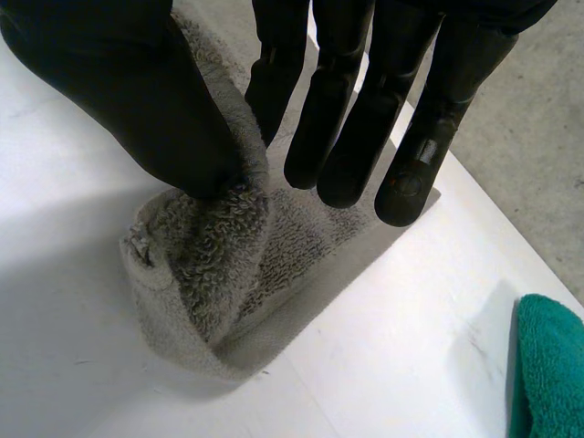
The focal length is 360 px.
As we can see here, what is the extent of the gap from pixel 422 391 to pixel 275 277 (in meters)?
0.115

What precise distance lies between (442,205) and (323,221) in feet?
0.747

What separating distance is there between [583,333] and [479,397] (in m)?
0.150

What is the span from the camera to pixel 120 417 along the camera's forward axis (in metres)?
0.117

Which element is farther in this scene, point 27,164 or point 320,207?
point 320,207

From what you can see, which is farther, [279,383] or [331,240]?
[331,240]

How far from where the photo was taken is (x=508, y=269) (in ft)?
1.391

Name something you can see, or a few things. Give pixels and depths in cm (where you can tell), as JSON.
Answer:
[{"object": "grey towel", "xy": [211, 265]}, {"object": "green cloth", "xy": [547, 366], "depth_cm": 25.4}]

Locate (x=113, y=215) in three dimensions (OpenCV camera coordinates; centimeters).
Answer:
(-7.4, 0.0, 15.2)

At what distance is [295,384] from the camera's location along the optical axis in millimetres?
159

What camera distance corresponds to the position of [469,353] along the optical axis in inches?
10.15

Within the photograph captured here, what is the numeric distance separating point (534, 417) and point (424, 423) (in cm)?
8.8

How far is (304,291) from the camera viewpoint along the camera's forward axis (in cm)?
18.3

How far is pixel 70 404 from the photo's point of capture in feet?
0.367

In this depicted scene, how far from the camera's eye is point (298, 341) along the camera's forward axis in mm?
173

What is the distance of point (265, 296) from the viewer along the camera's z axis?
0.175 meters

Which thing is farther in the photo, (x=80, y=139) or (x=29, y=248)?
(x=80, y=139)

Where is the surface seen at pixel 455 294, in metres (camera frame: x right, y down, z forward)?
(0.139, 0.065, 0.298)
